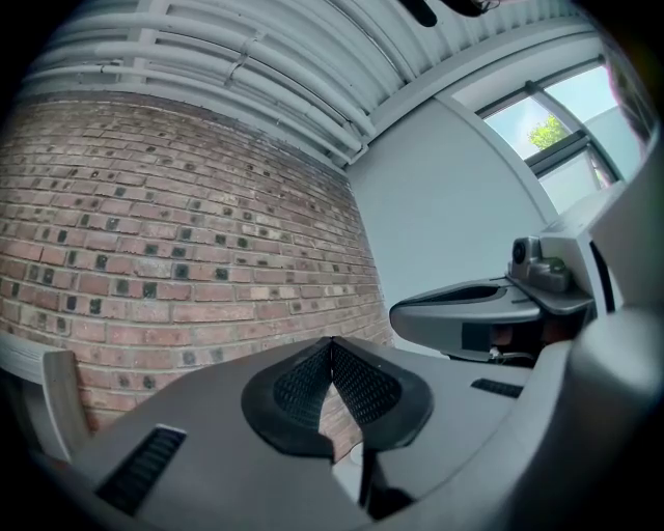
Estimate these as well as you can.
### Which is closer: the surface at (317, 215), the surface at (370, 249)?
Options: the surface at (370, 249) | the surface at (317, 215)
the surface at (317, 215)

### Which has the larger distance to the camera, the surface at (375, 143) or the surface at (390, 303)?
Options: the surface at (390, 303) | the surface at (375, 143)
the surface at (375, 143)

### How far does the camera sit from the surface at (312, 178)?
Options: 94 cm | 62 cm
94 cm

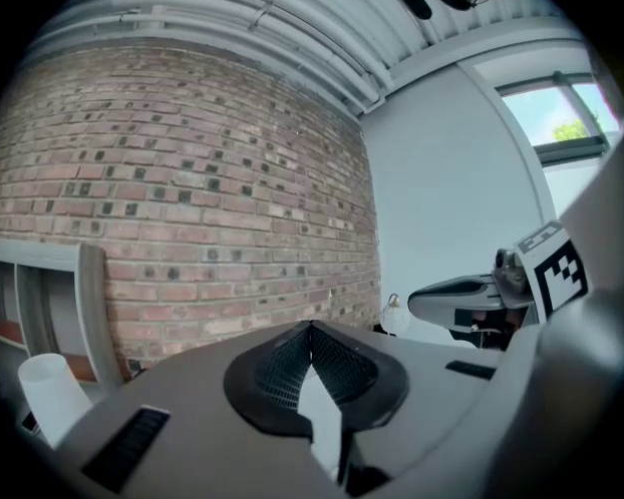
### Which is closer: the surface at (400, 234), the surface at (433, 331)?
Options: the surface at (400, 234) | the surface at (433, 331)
the surface at (433, 331)

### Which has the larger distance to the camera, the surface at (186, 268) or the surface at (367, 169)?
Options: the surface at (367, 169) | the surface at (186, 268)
the surface at (367, 169)

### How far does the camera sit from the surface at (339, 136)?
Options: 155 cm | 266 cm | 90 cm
90 cm

